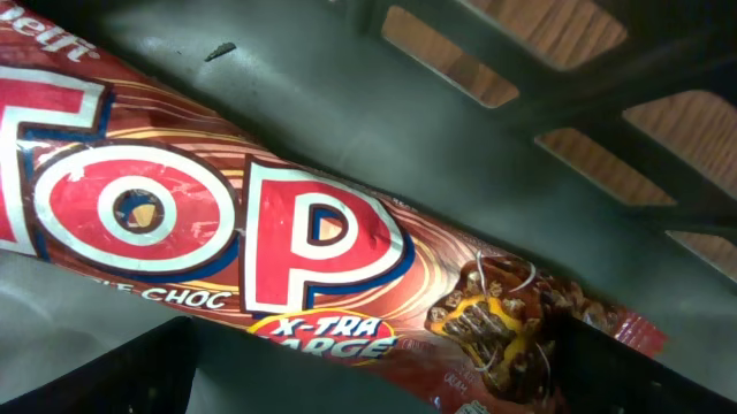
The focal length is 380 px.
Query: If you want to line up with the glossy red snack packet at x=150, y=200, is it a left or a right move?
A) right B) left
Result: B)
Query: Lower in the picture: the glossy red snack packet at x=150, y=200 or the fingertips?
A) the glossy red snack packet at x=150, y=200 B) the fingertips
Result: B)
